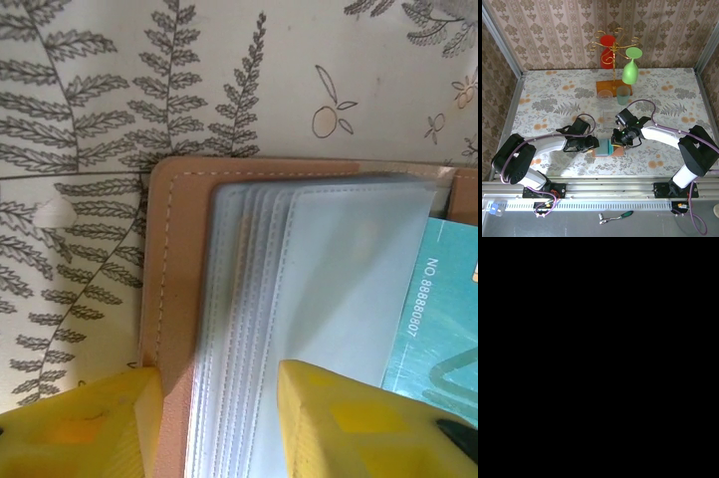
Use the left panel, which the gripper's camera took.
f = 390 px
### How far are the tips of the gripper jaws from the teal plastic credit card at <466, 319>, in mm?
75 millimeters

